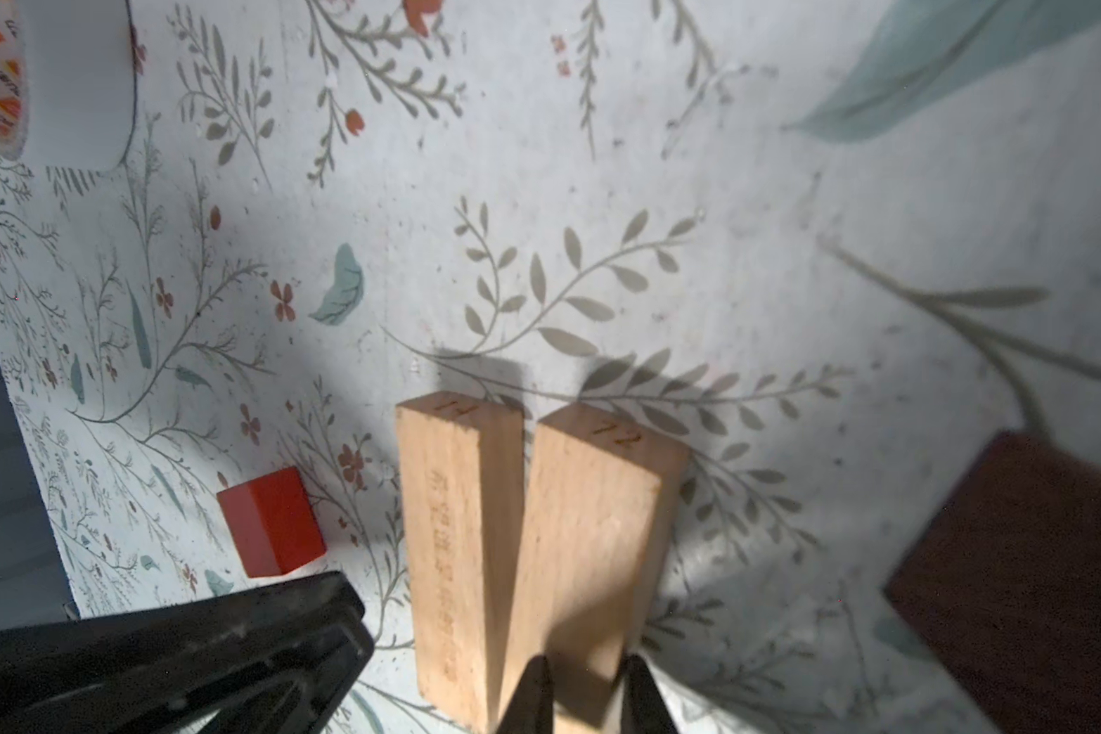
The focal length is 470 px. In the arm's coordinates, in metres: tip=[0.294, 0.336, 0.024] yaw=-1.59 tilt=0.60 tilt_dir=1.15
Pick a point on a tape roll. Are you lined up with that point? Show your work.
Tape roll: at (41, 57)
Going straight down, the gripper lands at: (581, 683)
Error right in the picture ~ -0.174 m
Error up in the picture ~ 0.133 m
Picture right, in the arm's axes = (cos(yaw), sin(yaw)) = (cos(-1.59), sin(-1.59)) = (-0.019, -1.000)
Picture up, in the arm's axes = (-sin(yaw), cos(yaw)) = (1.000, -0.019)
Move = error right * picture right + error up * picture up = -0.174 * (-0.019, -1.000) + 0.133 * (1.000, -0.019) = (0.136, 0.171) m
New position = tip + move = (0.294, 0.336) + (0.136, 0.171) = (0.430, 0.507) m
Length of the move = sqrt(0.136**2 + 0.171**2) = 0.218 m
Lined up (within 0.02 m)? 0.218 >= 0.02, so no
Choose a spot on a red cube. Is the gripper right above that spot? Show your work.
Red cube: at (266, 507)
Going straight down, the gripper lands at: (581, 683)
Error right in the picture ~ -0.116 m
Error up in the picture ~ 0.009 m
Picture right, in the arm's axes = (cos(yaw), sin(yaw)) = (cos(-1.59), sin(-1.59)) = (-0.019, -1.000)
Picture up, in the arm's axes = (-sin(yaw), cos(yaw)) = (1.000, -0.019)
Move = error right * picture right + error up * picture up = -0.116 * (-0.019, -1.000) + 0.009 * (1.000, -0.019) = (0.011, 0.116) m
New position = tip + move = (0.294, 0.336) + (0.011, 0.116) = (0.305, 0.452) m
Length of the move = sqrt(0.011**2 + 0.116**2) = 0.117 m
Lined up (within 0.02 m)? 0.117 >= 0.02, so no
